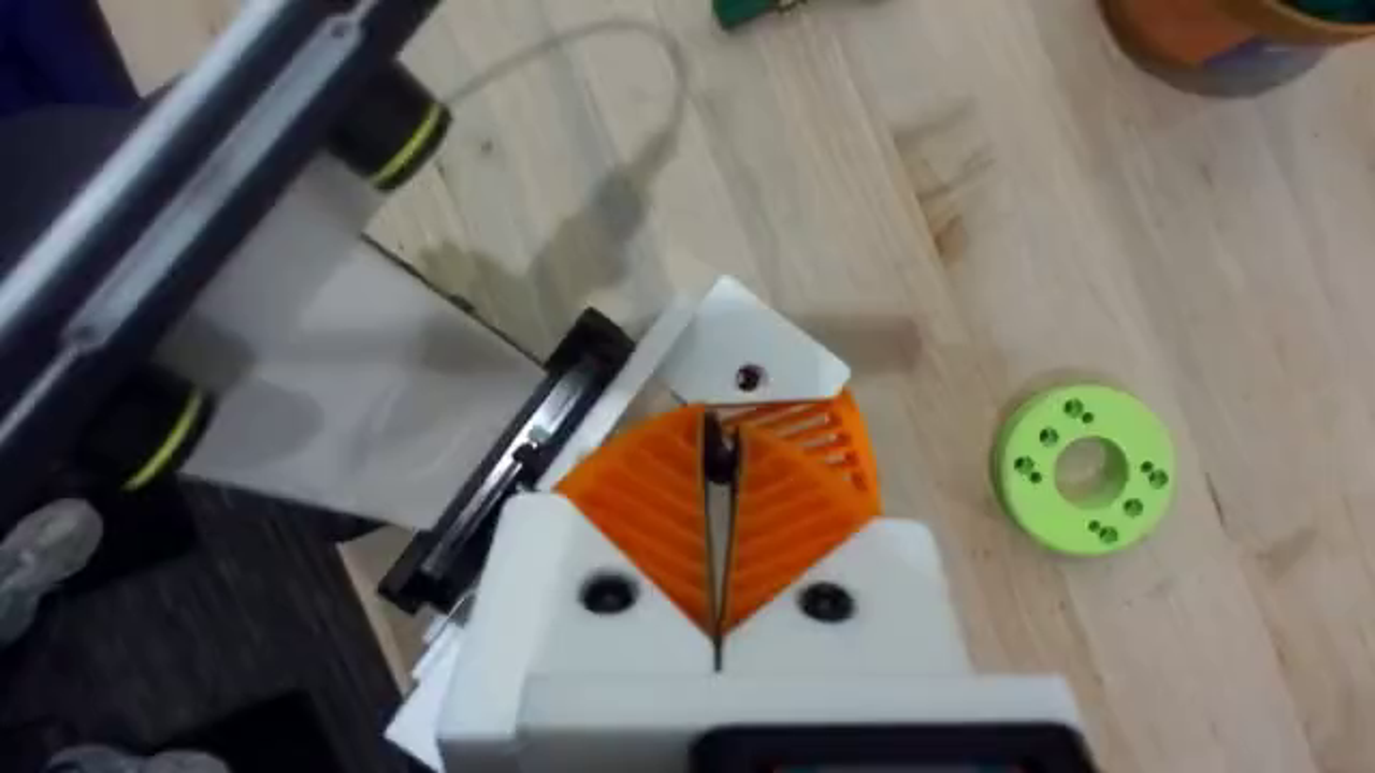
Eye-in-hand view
Tell me how wide the lime-green disc is. (in meters) Answer in JSON. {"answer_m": 0.092}
How far does the camera sit from the lime-green disc, in meters? Answer in JSON. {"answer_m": 0.404}
